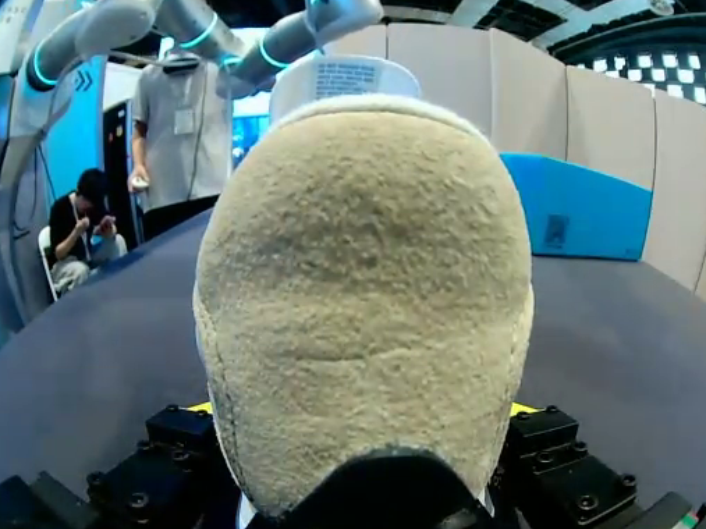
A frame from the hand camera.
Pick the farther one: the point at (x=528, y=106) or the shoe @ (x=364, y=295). That would be the point at (x=528, y=106).
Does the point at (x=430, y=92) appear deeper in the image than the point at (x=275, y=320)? Yes
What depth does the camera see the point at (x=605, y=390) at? Its depth is about 11.8 centimeters.
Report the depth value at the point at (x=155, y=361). Its depth is about 15.7 centimeters.
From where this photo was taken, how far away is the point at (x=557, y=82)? Looks like 147.6 centimeters.
